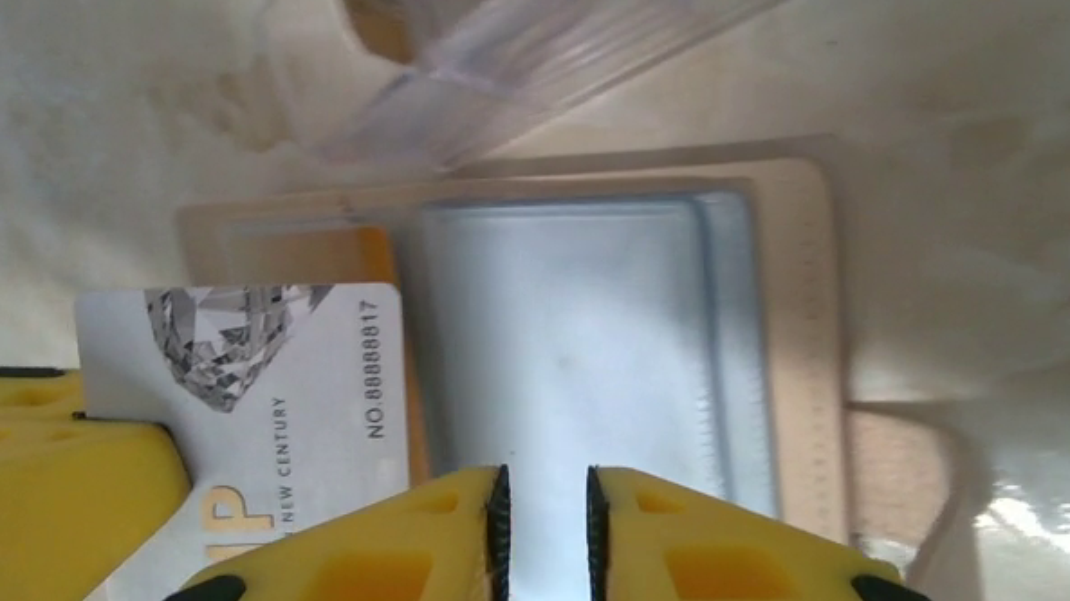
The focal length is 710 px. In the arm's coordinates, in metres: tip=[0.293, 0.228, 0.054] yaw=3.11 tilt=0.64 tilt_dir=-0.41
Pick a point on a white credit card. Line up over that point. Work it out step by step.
White credit card: at (275, 388)
Where the gripper would land: (686, 382)
Offset right in the picture: about -0.056 m
Offset up in the picture: about 0.002 m
Picture right, in the arm's axes = (cos(yaw), sin(yaw)) = (cos(3.11), sin(3.11)) = (-1.000, 0.032)
Picture up, in the arm's axes = (-sin(yaw), cos(yaw)) = (-0.032, -1.000)
Move = offset right * picture right + offset up * picture up = -0.056 * (-1.000, 0.032) + 0.002 * (-0.032, -1.000) = (0.056, -0.004) m
New position = tip + move = (0.293, 0.228) + (0.056, -0.004) = (0.349, 0.224) m
Length of the move = sqrt(0.056^2 + (-0.004)^2) = 0.056 m
Lined up before moving (within 0.02 m)? 0.056 >= 0.02, so no
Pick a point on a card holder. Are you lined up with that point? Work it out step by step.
Card holder: at (581, 370)
Where the gripper would land: (686, 382)
Offset right in the picture: about -0.023 m
Offset up in the picture: about -0.003 m
Picture right, in the arm's axes = (cos(yaw), sin(yaw)) = (cos(3.11), sin(3.11)) = (-1.000, 0.032)
Picture up, in the arm's axes = (-sin(yaw), cos(yaw)) = (-0.032, -1.000)
Move = offset right * picture right + offset up * picture up = -0.023 * (-1.000, 0.032) + (-0.003) * (-0.032, -1.000) = (0.023, 0.002) m
New position = tip + move = (0.293, 0.228) + (0.023, 0.002) = (0.316, 0.230) m
Length of the move = sqrt(0.023^2 + 0.002^2) = 0.023 m
Lined up (within 0.02 m)? 0.023 >= 0.02, so no
